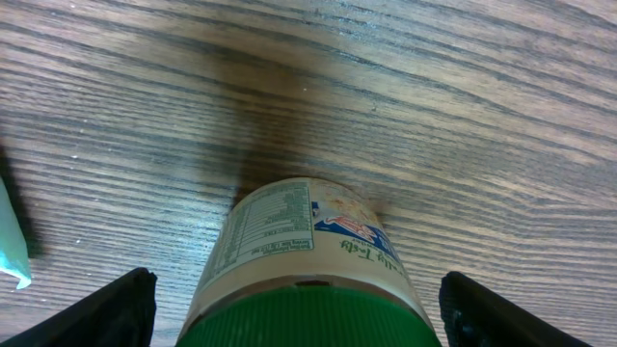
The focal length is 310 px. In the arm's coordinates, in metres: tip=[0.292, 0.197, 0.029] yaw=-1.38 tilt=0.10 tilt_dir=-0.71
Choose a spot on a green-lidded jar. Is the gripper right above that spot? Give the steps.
Green-lidded jar: at (305, 284)
Going straight down, the gripper lands at: (299, 225)
Gap right in the image ≈ -0.002 m
Gap up in the image ≈ 0.023 m, ignoring height (the point only appears below the landing spot because of the viewpoint)
Image right, in the arm's axes = (cos(yaw), sin(yaw)) = (cos(-1.38), sin(-1.38)) = (0.190, -0.982)
Image up, in the arm's axes = (-sin(yaw), cos(yaw)) = (0.982, 0.190)
Move = gap right · image right + gap up · image up = -0.002 · (0.190, -0.982) + 0.023 · (0.982, 0.190) = (0.022, 0.006) m
Goal = tip + move = (0.292, 0.197) + (0.022, 0.006) = (0.314, 0.203) m
Distance to move = √(0.022² + 0.006²) = 0.023 m
Lined up (within 0.02 m)? 0.023 ≥ 0.02, so no
